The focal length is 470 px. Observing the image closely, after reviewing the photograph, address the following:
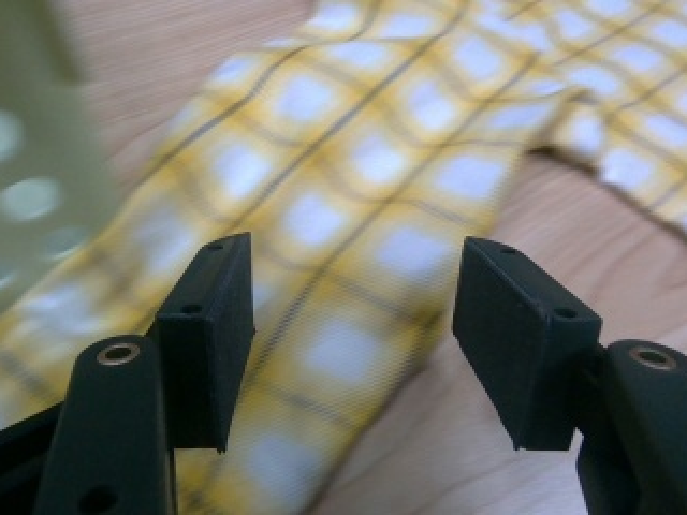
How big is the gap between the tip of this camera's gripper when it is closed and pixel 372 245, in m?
0.02

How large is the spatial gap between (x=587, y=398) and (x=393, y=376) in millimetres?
49

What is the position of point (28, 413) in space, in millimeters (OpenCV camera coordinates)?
(-69, 34, 97)

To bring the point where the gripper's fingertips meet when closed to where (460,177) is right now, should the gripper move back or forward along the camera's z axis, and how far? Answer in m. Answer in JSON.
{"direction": "forward", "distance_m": 0.023}

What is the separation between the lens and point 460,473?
105 millimetres

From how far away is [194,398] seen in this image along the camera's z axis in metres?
0.07

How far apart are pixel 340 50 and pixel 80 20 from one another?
0.10m

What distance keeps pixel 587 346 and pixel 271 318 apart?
0.07 metres

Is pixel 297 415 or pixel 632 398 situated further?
pixel 297 415

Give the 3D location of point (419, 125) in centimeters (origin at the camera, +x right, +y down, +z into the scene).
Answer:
(2.5, -4.3, 15.4)

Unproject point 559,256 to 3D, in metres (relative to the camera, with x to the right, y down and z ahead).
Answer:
(0.062, 0.000, 0.139)

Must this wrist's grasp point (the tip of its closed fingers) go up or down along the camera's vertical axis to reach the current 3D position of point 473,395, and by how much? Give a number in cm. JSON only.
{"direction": "down", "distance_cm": 2.6}

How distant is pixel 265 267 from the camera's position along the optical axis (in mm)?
123

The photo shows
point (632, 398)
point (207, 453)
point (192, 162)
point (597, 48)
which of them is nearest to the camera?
point (632, 398)

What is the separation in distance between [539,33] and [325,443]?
0.18 meters

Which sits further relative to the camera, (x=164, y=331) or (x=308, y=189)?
(x=308, y=189)

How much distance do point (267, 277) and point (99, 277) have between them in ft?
0.14

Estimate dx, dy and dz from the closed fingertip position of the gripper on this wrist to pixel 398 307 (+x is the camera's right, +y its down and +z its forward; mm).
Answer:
(12, 5, 6)

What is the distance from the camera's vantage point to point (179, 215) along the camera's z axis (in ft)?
0.39

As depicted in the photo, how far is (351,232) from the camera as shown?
131 mm

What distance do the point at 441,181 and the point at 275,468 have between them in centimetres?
8.9

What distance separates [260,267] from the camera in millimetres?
123

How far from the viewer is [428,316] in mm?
121

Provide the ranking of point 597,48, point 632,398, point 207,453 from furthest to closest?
point 597,48, point 207,453, point 632,398

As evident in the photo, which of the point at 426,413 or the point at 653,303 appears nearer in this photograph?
the point at 426,413

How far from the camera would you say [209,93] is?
0.451ft

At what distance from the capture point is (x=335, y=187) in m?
0.14
